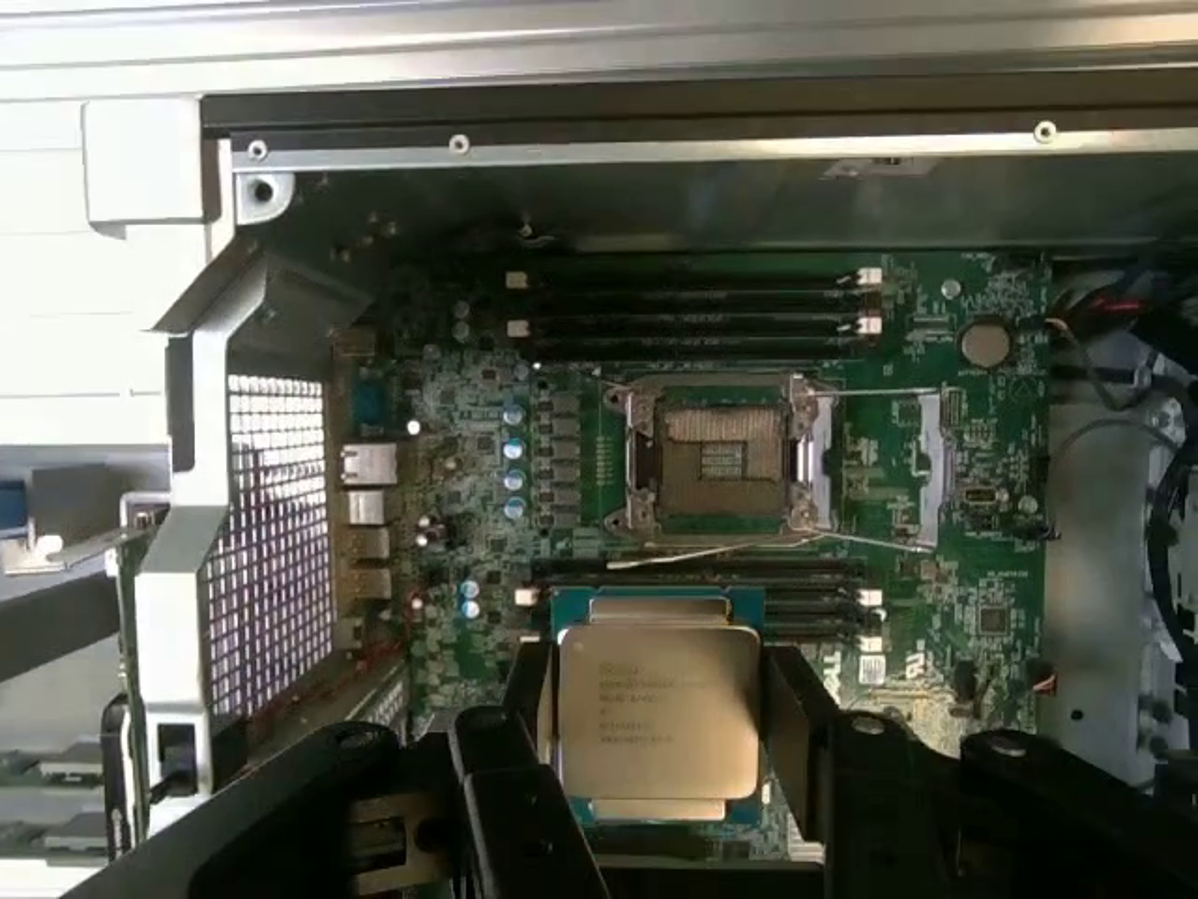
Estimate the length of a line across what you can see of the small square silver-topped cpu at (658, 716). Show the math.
Physical size ≈ 3.3 cm
Opposite edges: (658, 626), (658, 798)
Apparent size = 798 - 626 = 172 px
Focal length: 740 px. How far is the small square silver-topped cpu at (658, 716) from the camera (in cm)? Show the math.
Distance = focal length * physical size / apparent size = 740 * 3.3 / 172 = 14.2 cm
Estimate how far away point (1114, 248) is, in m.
0.320
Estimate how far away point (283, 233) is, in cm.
20.2
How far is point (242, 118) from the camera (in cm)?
18.0
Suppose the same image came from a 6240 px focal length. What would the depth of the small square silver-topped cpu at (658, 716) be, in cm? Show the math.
Distance = focal length * physical size / apparent size = 6240 * 3.3 / 172 = 119.7 cm
